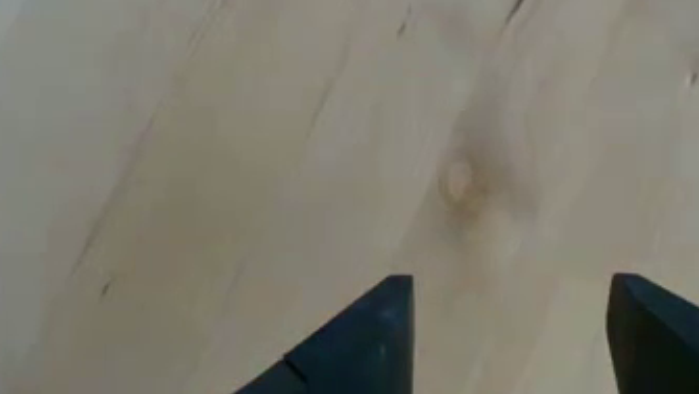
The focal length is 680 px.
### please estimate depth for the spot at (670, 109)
Roughly 27.9 cm

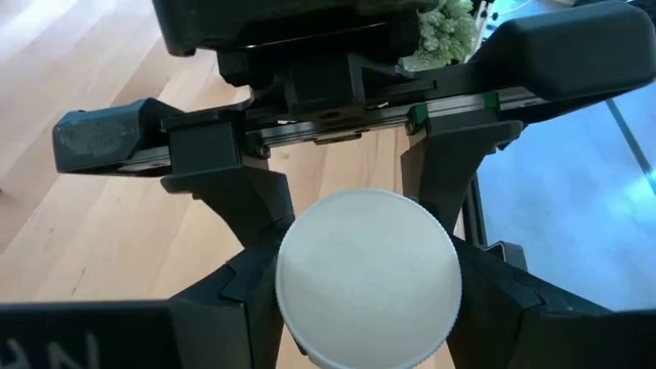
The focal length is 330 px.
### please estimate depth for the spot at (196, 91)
Roughly 46.9 cm

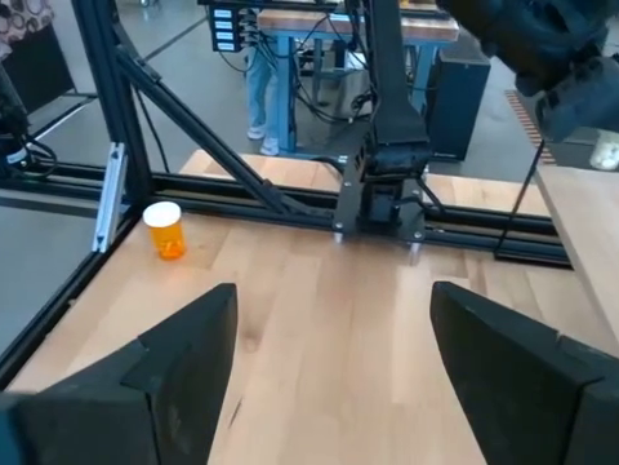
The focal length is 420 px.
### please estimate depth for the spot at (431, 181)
Roughly 71.7 cm

